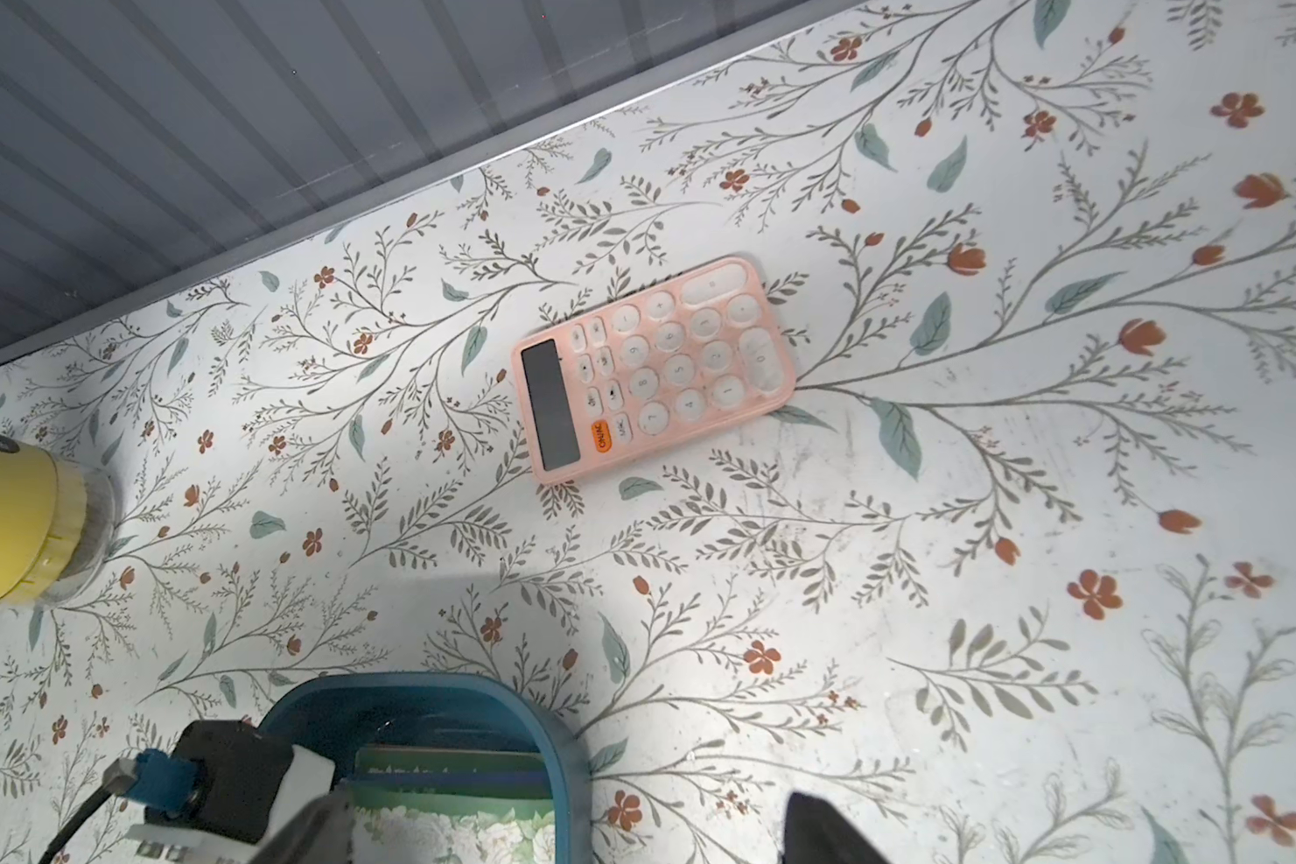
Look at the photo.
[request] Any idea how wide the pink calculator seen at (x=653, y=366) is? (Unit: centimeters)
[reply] 8.7 cm
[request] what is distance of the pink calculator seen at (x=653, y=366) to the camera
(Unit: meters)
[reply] 0.314 m
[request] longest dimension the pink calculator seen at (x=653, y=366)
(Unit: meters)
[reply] 0.142 m
